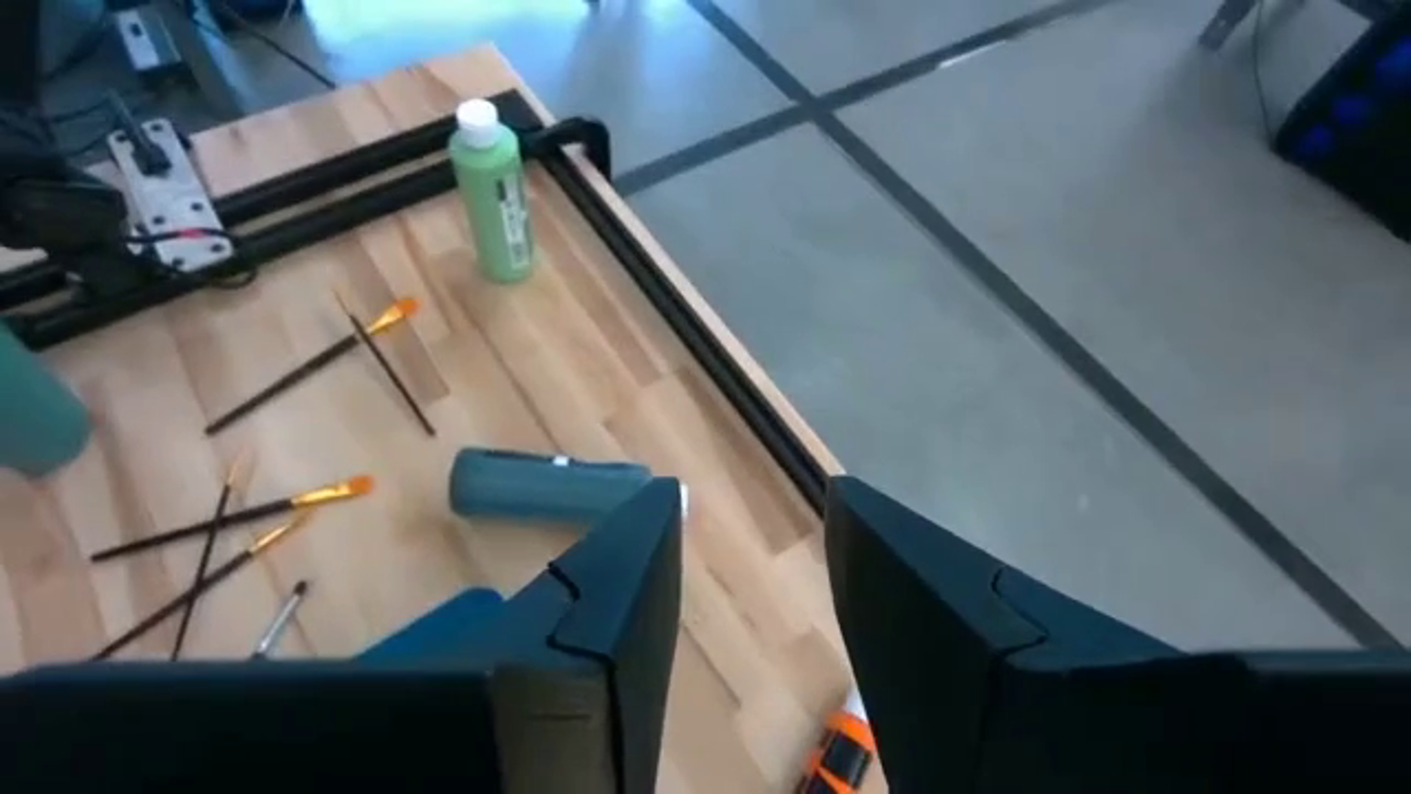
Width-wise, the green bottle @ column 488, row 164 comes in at 1.9 inches.
